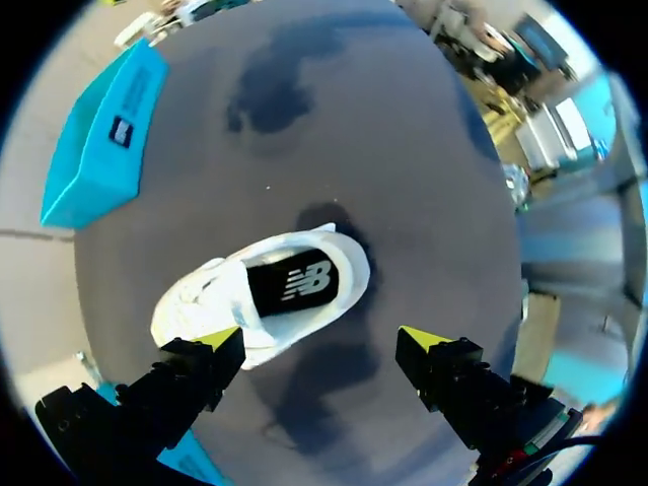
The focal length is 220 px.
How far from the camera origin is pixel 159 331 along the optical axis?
18.4 cm

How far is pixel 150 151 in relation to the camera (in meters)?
0.269

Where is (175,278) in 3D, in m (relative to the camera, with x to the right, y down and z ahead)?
(-0.214, 0.050, 0.254)

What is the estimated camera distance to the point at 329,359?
24.8 centimetres

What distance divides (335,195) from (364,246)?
2.86 inches

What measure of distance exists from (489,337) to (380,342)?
0.656 feet

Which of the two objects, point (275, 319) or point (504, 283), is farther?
point (504, 283)

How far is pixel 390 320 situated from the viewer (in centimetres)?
25.3

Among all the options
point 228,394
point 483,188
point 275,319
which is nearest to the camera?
point 275,319

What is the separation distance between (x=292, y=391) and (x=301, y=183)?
282mm

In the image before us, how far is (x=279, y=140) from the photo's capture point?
26.9cm

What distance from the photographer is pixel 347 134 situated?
0.269 metres

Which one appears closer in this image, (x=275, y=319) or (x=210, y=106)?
(x=275, y=319)

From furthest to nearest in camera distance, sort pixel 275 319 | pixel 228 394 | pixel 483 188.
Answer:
pixel 483 188 > pixel 228 394 > pixel 275 319

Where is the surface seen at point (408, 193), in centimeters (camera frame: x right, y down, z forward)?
(11.1, -6.6, 26.4)

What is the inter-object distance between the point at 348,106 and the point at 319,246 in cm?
24.0

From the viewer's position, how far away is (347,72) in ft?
0.915

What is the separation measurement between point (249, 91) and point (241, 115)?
2.09 inches

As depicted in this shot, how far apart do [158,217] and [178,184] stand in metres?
0.062

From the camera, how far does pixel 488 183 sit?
0.874 ft

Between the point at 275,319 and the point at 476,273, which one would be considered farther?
the point at 476,273

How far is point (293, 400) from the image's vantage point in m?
0.243

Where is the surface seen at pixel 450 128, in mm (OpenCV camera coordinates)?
(209, -191, 272)
